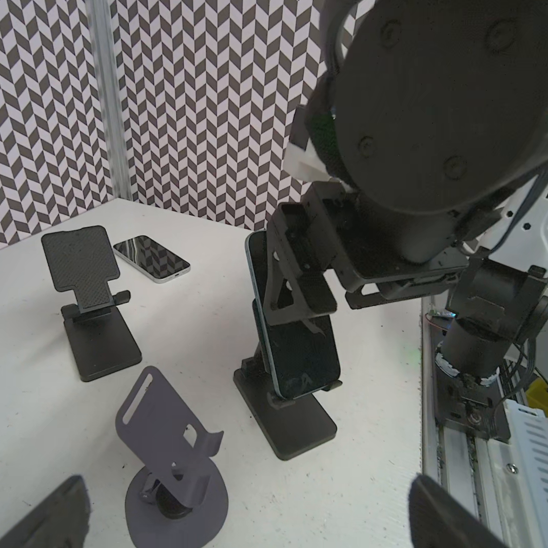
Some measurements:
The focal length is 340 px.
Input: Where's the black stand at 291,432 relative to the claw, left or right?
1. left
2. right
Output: 2
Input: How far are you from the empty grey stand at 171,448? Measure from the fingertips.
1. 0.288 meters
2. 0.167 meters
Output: 2
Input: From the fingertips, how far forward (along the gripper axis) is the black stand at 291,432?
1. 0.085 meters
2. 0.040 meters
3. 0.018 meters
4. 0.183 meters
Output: 4
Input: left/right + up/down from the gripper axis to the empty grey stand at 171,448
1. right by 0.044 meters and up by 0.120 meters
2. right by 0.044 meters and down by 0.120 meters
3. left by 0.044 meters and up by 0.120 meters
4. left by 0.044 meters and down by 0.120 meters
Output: 4
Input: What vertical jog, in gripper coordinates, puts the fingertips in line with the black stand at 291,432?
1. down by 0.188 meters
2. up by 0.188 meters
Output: 1
